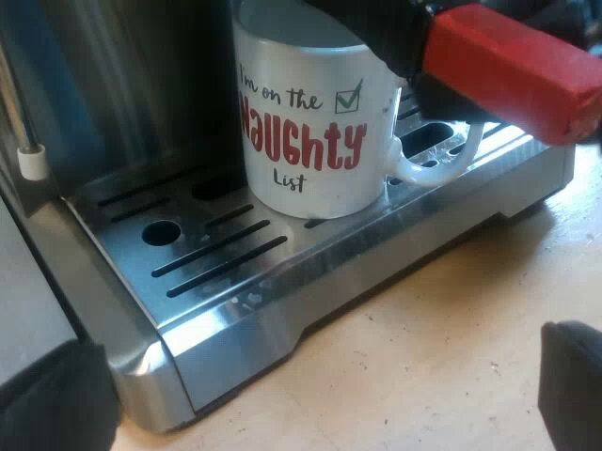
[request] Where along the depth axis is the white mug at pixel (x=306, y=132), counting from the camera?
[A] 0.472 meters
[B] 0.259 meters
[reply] [B]
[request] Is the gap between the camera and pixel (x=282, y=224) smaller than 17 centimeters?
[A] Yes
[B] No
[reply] [B]
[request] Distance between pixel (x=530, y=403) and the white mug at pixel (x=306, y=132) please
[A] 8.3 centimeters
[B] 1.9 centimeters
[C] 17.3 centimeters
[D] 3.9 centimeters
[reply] [C]
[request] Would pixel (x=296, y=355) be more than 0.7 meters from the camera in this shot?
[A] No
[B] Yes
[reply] [A]
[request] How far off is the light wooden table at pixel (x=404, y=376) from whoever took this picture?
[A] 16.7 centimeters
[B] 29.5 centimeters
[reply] [B]
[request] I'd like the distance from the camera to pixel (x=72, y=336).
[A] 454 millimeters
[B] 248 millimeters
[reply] [B]
